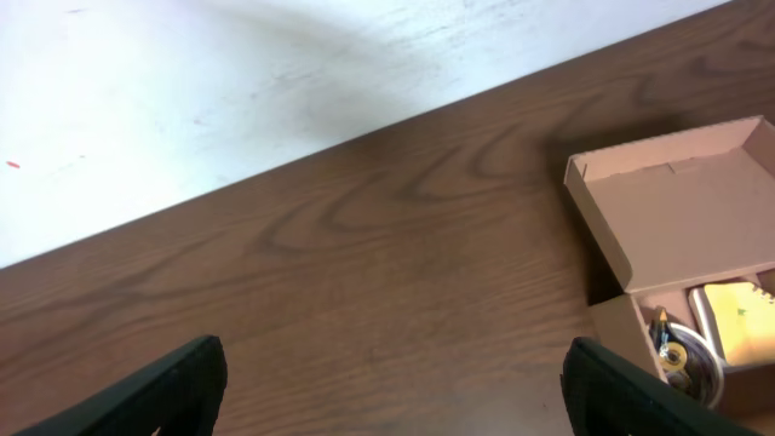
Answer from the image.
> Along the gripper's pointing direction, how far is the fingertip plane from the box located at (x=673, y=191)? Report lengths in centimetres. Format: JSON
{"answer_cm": 30.4}
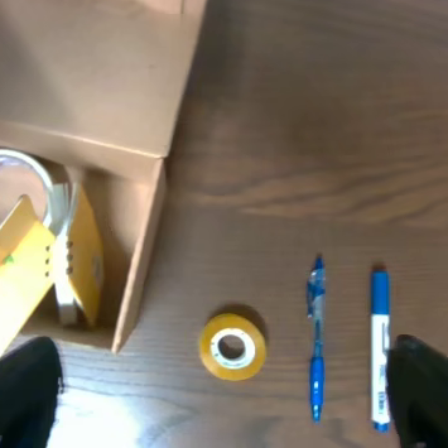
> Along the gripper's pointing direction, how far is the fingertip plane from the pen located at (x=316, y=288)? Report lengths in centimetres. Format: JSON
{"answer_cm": 24.1}
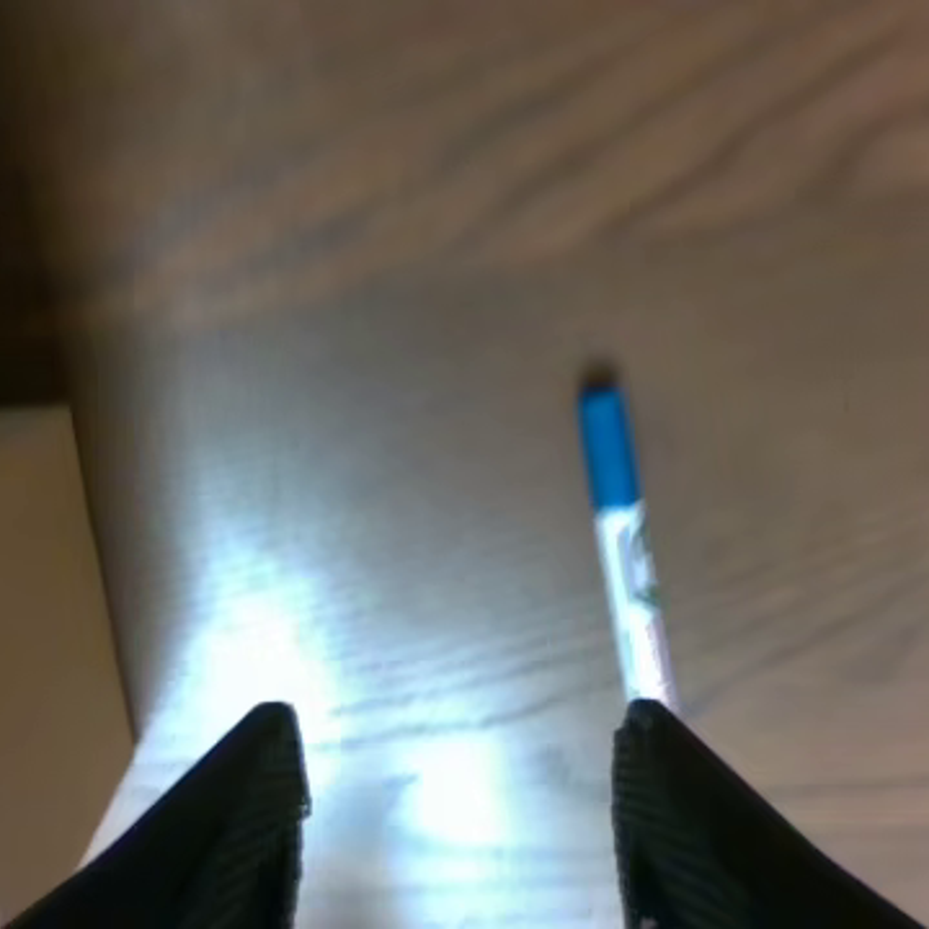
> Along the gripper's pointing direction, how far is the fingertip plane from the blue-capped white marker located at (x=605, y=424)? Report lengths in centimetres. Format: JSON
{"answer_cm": 17.7}
